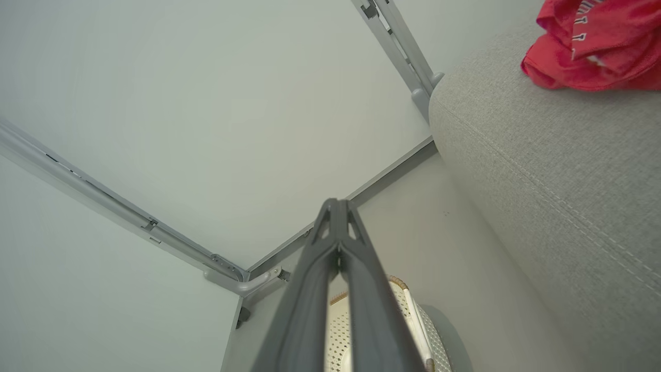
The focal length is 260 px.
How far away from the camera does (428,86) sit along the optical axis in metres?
0.731

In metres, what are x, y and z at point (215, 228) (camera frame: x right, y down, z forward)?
(-0.439, 0.164, 0.968)

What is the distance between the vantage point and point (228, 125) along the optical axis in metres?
0.767

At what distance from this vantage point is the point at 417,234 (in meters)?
0.706

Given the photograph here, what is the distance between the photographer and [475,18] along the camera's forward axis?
0.644m

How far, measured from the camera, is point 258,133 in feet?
2.573

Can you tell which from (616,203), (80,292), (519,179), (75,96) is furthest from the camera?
(75,96)

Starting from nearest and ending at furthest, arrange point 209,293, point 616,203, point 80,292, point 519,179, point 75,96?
point 616,203, point 519,179, point 80,292, point 75,96, point 209,293

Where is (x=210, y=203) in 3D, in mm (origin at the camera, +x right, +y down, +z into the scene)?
(-427, 63, 909)

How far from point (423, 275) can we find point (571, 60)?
0.519 m

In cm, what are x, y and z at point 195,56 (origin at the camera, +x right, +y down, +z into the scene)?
(-35.6, -34.4, 66.4)

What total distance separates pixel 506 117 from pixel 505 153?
4.6 cm

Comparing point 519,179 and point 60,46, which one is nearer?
point 519,179

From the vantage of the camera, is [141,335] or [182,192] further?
[182,192]

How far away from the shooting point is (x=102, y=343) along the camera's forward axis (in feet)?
1.936

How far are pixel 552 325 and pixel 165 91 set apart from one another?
1.008 m

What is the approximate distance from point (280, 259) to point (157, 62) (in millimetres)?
820

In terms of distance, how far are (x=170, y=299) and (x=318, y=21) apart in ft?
2.990

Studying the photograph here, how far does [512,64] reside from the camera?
0.315 meters

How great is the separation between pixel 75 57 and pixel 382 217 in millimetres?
986

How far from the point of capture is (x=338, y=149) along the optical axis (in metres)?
0.826

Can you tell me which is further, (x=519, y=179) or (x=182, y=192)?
(x=182, y=192)

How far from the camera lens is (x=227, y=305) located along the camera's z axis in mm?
913
